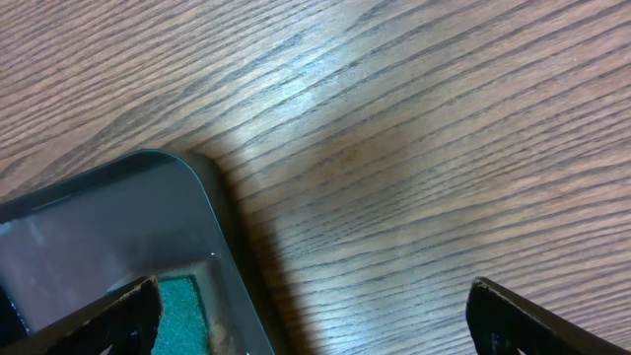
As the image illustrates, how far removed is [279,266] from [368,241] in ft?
0.189

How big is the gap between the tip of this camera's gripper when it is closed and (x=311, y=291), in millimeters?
115

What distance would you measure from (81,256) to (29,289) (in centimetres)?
4.7

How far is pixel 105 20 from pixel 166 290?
166 mm

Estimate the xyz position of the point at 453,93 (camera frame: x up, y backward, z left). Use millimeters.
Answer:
(45, -173, -76)

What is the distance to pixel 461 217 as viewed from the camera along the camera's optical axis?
18.7 cm

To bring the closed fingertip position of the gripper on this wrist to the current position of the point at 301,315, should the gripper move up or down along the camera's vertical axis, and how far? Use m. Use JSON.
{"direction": "down", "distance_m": 0.055}

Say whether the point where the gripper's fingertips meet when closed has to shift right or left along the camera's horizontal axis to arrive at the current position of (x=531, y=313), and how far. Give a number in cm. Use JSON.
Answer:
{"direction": "right", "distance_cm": 4.9}

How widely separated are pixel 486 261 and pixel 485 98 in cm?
9.6

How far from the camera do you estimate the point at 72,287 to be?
212 millimetres

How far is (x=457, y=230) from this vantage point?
0.188 meters

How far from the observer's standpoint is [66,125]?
0.192 meters

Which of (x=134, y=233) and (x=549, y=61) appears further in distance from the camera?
(x=134, y=233)

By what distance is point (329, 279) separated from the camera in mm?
201

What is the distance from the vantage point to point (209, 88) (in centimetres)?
18.1

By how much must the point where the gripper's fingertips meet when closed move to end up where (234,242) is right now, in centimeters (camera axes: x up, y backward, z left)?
(0.0, -7.6, 4.2)

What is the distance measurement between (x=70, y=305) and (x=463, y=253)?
25.9 cm

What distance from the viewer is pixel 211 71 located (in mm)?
179

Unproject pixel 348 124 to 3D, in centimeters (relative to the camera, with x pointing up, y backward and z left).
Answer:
(2.9, -18.0, -2.0)

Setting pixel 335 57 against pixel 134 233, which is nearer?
pixel 335 57

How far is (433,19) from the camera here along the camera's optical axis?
6.53 inches

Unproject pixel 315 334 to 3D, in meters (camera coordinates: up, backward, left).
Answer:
(-0.104, -0.210, -0.002)

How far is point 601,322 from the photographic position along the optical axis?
0.638 feet

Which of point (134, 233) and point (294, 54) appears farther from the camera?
point (134, 233)

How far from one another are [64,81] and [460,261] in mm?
259
